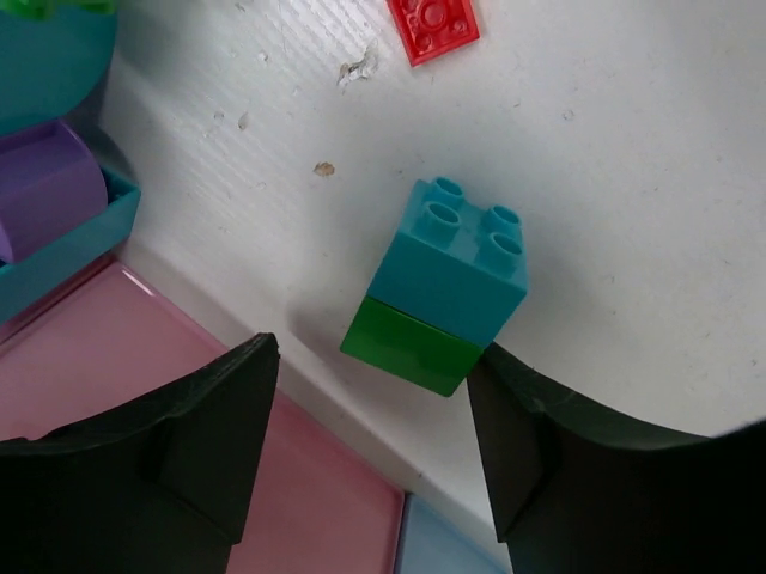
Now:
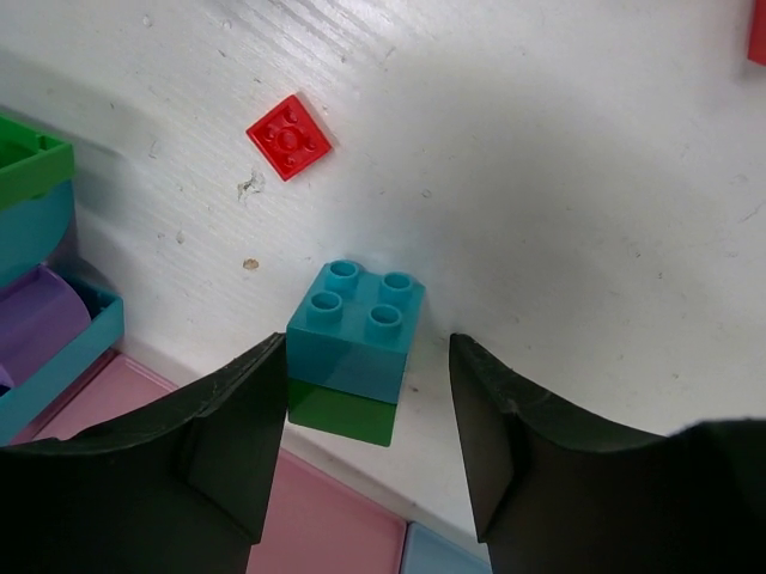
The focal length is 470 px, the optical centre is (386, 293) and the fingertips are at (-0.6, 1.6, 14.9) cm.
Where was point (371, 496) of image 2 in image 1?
[374, 461]
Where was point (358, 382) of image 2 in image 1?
[450, 314]
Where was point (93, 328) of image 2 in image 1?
[101, 219]
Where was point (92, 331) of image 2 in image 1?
[96, 224]
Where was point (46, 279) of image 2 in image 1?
[62, 138]
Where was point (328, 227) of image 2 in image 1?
[436, 137]
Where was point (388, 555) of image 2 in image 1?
[384, 533]
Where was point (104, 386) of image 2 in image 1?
[93, 296]
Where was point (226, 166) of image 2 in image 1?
[337, 37]
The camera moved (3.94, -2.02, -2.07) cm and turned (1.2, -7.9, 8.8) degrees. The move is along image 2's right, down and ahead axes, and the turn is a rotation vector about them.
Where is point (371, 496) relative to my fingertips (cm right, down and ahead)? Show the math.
Match in image 1: (374, 461)
Lens distortion: small
With the camera's turn undone = (374, 461) rotated by (-1.2, 7.9, -8.8) degrees = (466, 469)
Shift in x = 466 - 371 = 95 px
Pixels from centre = 466 - 386 = 80 px
Depth = (focal length * move right - pixels from centre * move ahead) / shift = (470 * 3.94 - 80 * (-2.07)) / 95 = (1851.8 - (-165.6)) / 95 = 2017.4 / 95 = 21.2 cm
Right of the camera = (x - centre x) * depth / focal length = (371 - 386) * 21.2 / 470 = -0.7 cm
Down from the camera = (y - centre y) * depth / focal length = (496 - 293) * 21.2 / 470 = 9.2 cm
Offset = (right, down, depth) - fingertips = (-0.7, 9.2, 21.2) - (-0.6, 1.6, 14.9) = (-0.1, 7.6, 6.3) cm
Between the fingers? no
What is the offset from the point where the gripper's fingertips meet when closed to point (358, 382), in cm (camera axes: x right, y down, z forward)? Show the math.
Match in image 1: (450, 314)
Lens distortion: small
With the camera's turn undone = (450, 314) rotated by (-1.2, 7.9, -8.8) degrees = (521, 309)
Shift in x = 521 - 358 = 163 px
Pixels from centre = 521 - 386 = 135 px
Depth = (focal length * move right - pixels from centre * move ahead) / shift = (470 * 3.94 - 135 * (-2.07)) / 163 = (1851.8 - (-279.45)) / 163 = 2131.25 / 163 = 13.1 cm
Right of the camera = (x - centre x) * depth / focal length = (358 - 386) * 13.1 / 470 = -0.8 cm
Down from the camera = (y - centre y) * depth / focal length = (382 - 293) * 13.1 / 470 = 2.5 cm
Offset = (right, down, depth) - fingertips = (-0.8, 2.5, 13.1) - (-0.6, 1.6, 14.9) = (-0.2, 0.9, -1.8) cm
Between the fingers? yes
